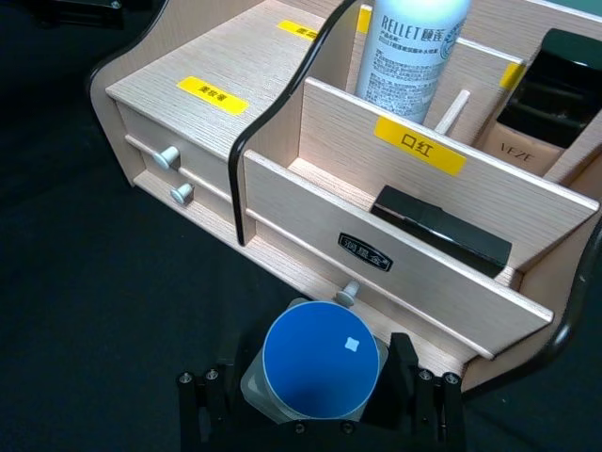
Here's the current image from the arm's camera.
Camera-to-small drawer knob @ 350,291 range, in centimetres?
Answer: That's 22.2 cm.
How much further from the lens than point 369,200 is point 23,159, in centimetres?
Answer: 6.5 cm, approximately.
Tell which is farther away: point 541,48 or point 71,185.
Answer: The more distant is point 71,185.
